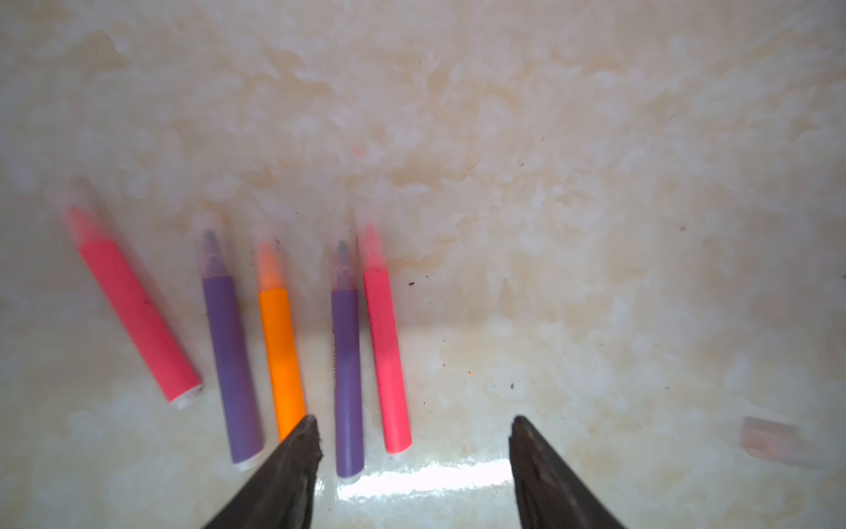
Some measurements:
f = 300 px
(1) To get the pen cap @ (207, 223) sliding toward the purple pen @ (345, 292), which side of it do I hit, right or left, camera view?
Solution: left
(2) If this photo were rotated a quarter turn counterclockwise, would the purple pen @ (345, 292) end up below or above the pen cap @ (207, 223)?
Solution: above
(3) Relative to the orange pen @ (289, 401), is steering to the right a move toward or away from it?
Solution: away from
